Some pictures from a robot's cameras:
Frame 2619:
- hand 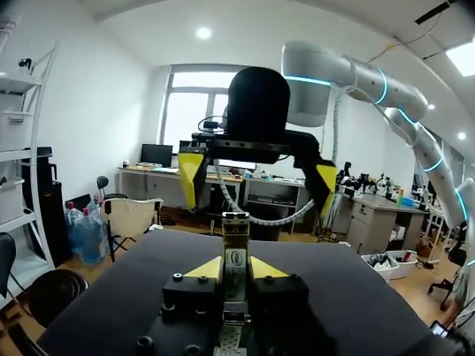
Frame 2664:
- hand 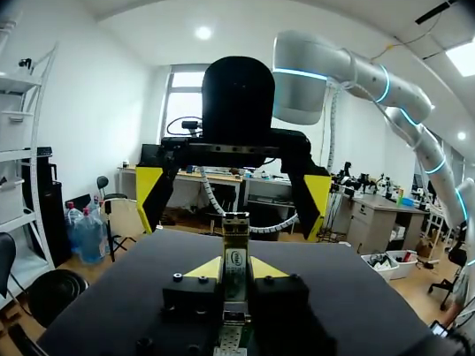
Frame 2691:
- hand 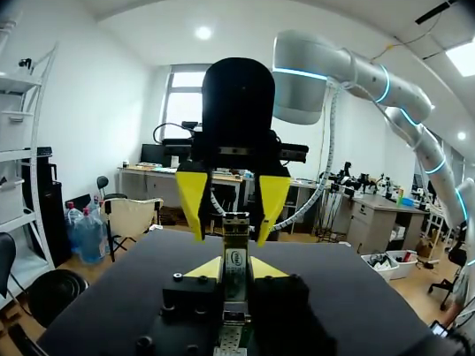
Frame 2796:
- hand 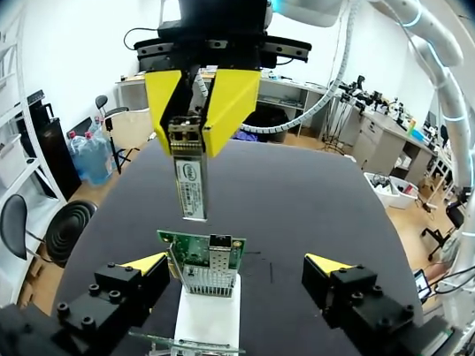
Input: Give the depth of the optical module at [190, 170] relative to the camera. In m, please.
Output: 0.10m
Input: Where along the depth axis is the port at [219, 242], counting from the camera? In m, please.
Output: 0.13m
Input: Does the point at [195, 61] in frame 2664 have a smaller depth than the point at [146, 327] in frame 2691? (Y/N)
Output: N
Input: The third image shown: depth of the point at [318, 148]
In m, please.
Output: 2.85m
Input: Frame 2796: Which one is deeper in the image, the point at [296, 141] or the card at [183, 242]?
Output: The point at [296, 141]
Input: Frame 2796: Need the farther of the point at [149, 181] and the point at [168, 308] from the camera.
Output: The point at [149, 181]
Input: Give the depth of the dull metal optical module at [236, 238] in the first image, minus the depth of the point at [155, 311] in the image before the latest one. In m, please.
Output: -0.13m
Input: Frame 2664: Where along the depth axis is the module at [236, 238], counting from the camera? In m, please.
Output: 0.10m
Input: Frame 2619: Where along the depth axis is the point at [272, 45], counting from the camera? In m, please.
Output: 2.03m
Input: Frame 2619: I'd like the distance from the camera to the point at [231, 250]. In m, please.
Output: 0.10m
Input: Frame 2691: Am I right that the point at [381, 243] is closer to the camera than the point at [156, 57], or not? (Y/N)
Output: Y
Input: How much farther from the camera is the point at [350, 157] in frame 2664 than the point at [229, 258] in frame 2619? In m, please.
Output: 2.57m
